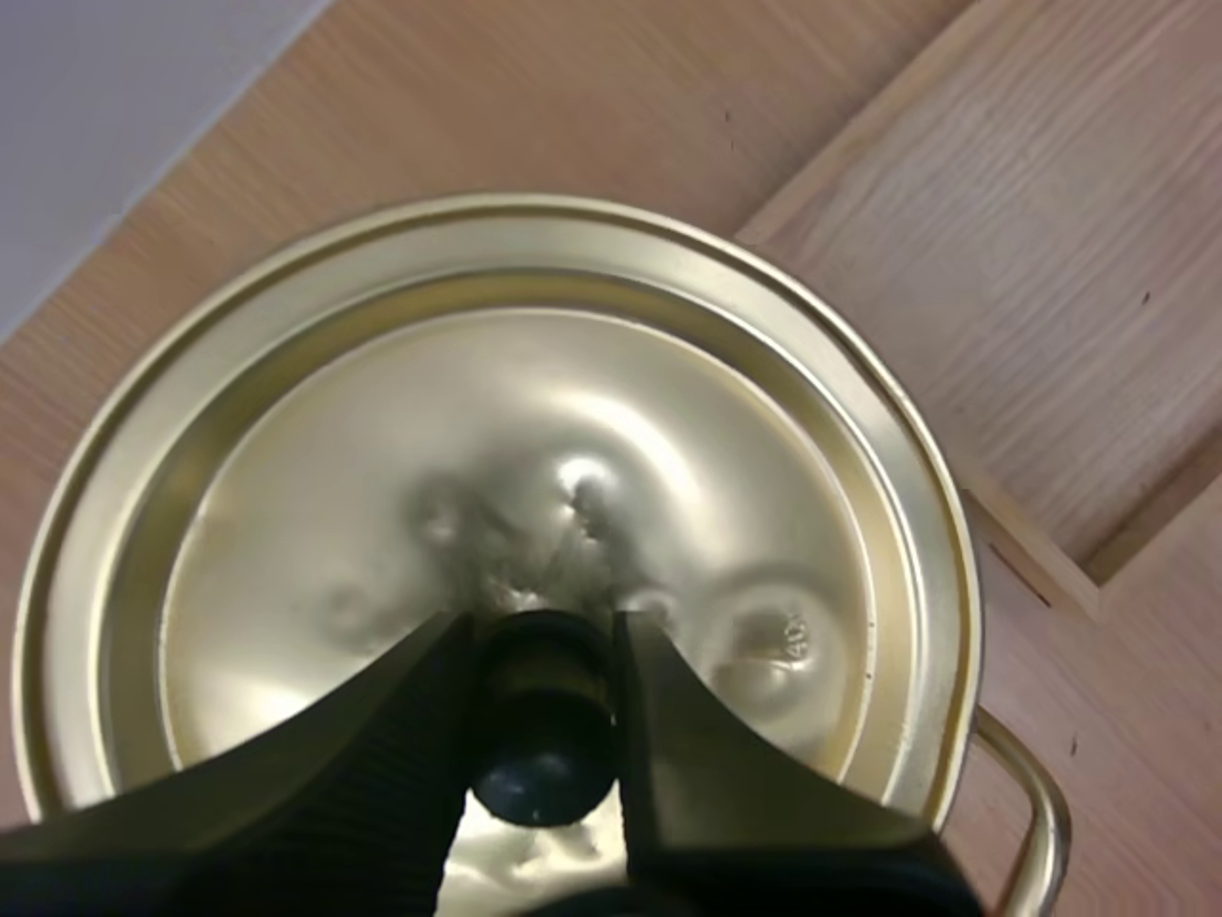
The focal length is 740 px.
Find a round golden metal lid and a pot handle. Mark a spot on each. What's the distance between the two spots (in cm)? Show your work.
Round golden metal lid: at (493, 402), depth ≈ 12.0 cm
Pot handle: at (1037, 874), depth ≈ 15.3 cm
Offset across the image ≈ 14.4 cm
Depth offset = 15.3 - 12.0 = 3.3 cm
Straight-line distance = sqrt(offset across the image^2 + depth offset^2) = sqrt(14.4^2 + 3.3^2) = 14.8 cm
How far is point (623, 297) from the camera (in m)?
0.12
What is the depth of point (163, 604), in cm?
12.2
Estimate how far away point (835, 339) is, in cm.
12.0
